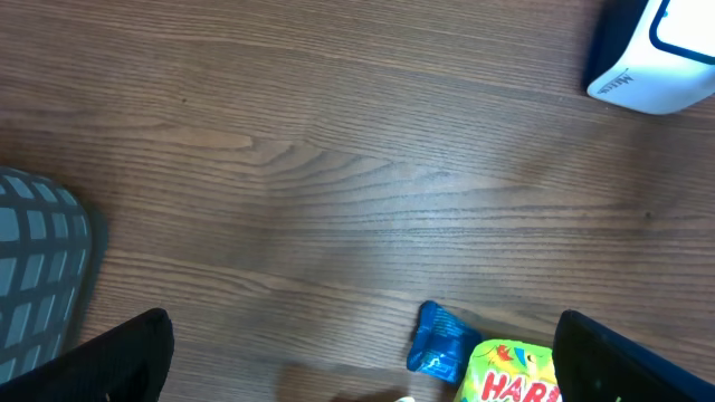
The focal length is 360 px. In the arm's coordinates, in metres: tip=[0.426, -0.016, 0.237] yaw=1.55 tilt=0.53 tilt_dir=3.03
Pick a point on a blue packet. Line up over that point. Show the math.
Blue packet: at (445, 342)
Going straight down, the gripper lands at: (342, 257)
Error right in the image: about 0.088 m
Error up in the image: about -0.069 m
Image right, in the arm's axes = (cos(yaw), sin(yaw)) = (cos(1.55), sin(1.55)) = (0.021, 1.000)
Image up, in the arm's axes = (-sin(yaw), cos(yaw)) = (-1.000, 0.021)
Move = error right * image right + error up * image up = 0.088 * (0.021, 1.000) + (-0.069) * (-1.000, 0.021) = (0.071, 0.087) m
Goal = tip + move = (0.426, -0.016) + (0.071, 0.087) = (0.497, 0.071) m
Distance to move = sqrt(0.071^2 + 0.087^2) = 0.112 m
Already lined up (within 0.02 m)? 0.112 >= 0.02, so no
